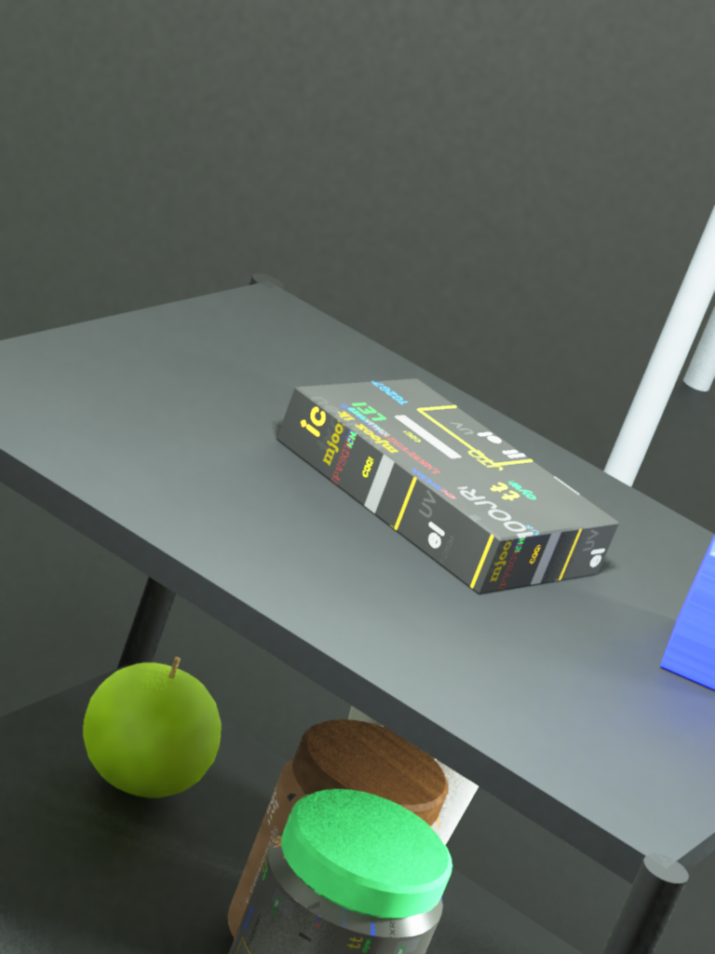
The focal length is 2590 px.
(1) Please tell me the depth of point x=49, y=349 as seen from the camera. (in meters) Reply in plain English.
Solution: That's 1.05 m.
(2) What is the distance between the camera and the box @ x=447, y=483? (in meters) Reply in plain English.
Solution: Maybe 1.00 m.
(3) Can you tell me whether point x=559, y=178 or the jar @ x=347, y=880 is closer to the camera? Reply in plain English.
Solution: The jar @ x=347, y=880 is the nearer one.
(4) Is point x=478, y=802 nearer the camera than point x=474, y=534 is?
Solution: No
